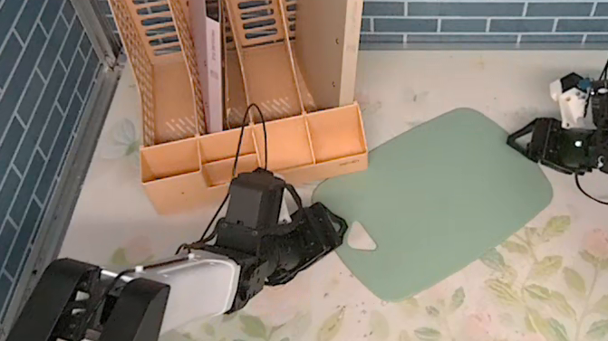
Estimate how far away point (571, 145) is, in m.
0.96
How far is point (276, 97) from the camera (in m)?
1.16
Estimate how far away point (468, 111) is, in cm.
114.3
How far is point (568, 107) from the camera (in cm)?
100.7
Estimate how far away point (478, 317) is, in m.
0.91
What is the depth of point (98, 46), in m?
1.24
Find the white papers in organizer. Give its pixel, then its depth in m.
(207, 42), 0.872 m
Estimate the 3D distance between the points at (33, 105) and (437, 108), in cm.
64.1
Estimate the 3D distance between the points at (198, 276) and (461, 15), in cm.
75.8
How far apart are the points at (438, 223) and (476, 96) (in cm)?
27.0
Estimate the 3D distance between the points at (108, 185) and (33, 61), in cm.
22.2
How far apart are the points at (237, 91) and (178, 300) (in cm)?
52.7
